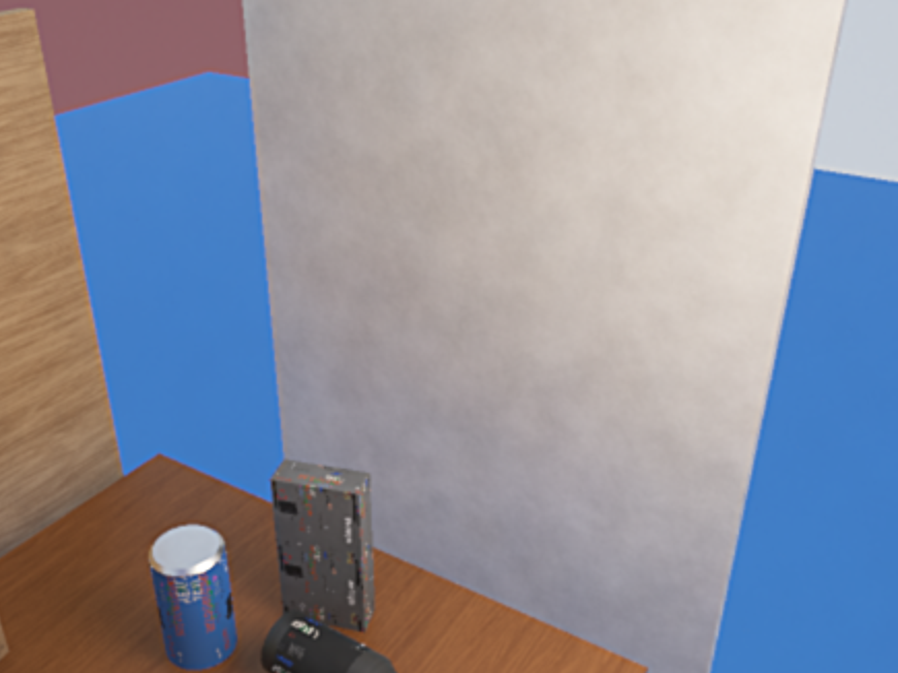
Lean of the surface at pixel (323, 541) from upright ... 0°
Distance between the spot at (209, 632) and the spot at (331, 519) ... 15 centimetres
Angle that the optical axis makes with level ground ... 28°
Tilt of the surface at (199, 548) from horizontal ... 0°
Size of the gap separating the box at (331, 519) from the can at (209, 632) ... 5 centimetres
